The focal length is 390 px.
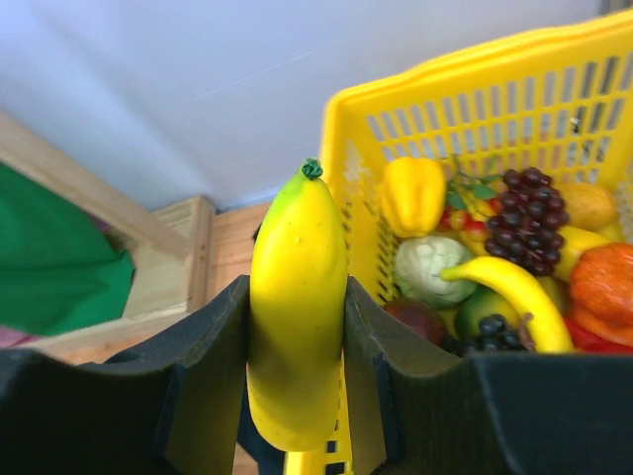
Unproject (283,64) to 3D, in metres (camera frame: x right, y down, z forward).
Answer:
(-0.040, -0.225, 0.506)

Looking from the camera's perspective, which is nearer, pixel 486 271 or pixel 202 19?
pixel 486 271

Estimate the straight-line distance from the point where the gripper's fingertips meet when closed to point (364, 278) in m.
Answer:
0.26

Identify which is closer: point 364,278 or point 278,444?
point 278,444

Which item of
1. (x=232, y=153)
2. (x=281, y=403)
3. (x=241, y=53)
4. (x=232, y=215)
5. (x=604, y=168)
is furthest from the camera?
(x=232, y=215)

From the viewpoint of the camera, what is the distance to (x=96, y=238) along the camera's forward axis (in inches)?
29.48

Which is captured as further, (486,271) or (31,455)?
(486,271)

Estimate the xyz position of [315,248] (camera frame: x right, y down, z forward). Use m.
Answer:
(0.000, 0.004, 0.114)

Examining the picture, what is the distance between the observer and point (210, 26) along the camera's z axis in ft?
1.52

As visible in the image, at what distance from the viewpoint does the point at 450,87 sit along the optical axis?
382 mm

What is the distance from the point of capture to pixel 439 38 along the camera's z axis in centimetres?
46.9

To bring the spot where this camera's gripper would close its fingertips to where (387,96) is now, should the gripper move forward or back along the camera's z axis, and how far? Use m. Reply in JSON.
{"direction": "forward", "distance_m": 0.252}

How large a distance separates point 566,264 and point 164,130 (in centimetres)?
58.0

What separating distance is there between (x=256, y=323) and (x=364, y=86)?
34.5 cm

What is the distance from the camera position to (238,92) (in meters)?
0.55

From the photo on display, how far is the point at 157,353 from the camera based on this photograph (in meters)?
0.07

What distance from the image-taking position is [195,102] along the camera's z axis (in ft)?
1.84

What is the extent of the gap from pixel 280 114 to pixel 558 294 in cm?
43.6

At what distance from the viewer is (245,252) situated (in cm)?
69.4

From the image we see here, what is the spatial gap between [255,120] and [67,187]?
0.27m

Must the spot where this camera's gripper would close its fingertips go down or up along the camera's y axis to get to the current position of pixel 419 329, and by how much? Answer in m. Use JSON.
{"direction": "down", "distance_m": 0.067}

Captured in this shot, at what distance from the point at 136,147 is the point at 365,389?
2.205ft

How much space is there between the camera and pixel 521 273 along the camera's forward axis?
1.257ft

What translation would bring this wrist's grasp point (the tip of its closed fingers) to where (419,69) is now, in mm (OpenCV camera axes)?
(113, -184, 233)

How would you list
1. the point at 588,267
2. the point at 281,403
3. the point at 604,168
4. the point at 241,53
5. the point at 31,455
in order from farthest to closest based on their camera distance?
the point at 241,53 > the point at 604,168 > the point at 588,267 > the point at 281,403 > the point at 31,455

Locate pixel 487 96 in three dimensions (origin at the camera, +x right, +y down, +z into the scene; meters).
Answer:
(0.176, -0.140, 0.386)

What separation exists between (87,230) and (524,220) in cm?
73.2
